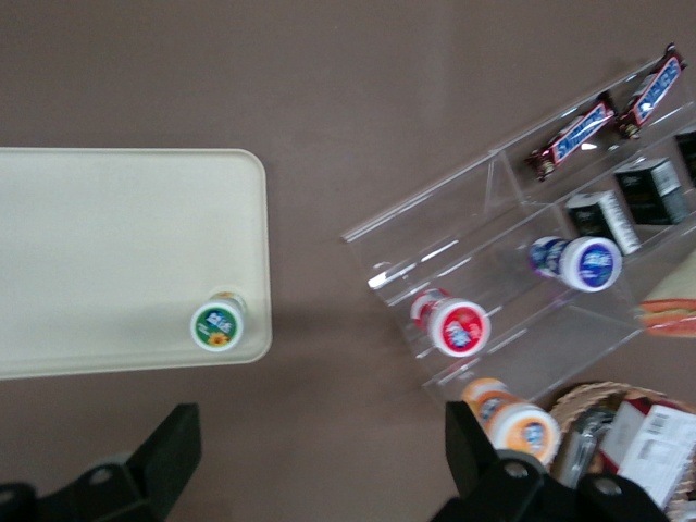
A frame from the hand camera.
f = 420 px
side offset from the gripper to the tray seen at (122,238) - 26.8 cm to the left.
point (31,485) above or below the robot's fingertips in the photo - Below.
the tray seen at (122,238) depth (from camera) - 49.9 cm.
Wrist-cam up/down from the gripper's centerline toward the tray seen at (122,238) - Up.
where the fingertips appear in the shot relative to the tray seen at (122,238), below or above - Below.
